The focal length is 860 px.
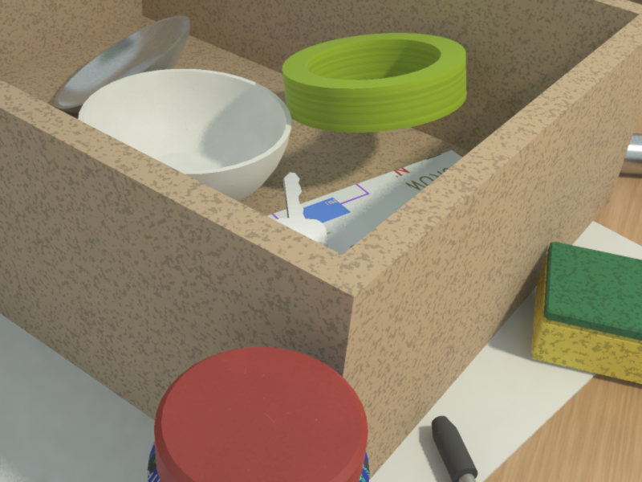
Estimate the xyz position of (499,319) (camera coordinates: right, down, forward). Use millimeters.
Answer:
(86, 38, 414)

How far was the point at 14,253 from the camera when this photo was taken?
36.7cm

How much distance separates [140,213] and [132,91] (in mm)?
222

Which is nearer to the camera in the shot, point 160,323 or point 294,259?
point 294,259

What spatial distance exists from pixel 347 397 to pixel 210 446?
0.041 meters

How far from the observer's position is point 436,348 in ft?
1.133

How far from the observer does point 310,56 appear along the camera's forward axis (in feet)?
1.625

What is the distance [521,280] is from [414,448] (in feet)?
0.350

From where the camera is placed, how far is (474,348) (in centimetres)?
39.7

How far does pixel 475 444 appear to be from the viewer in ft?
1.194

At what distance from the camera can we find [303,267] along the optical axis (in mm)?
259

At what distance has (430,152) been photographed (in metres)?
0.547

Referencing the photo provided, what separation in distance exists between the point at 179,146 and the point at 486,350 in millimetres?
223

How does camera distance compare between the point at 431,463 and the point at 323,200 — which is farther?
the point at 323,200

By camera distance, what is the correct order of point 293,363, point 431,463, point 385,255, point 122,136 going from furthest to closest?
point 122,136 > point 431,463 > point 385,255 > point 293,363

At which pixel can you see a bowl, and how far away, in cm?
[127,60], 58.4 cm

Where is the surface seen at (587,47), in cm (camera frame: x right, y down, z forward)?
(14.8, -10.7, 47.3)

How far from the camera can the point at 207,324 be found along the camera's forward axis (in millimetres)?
303
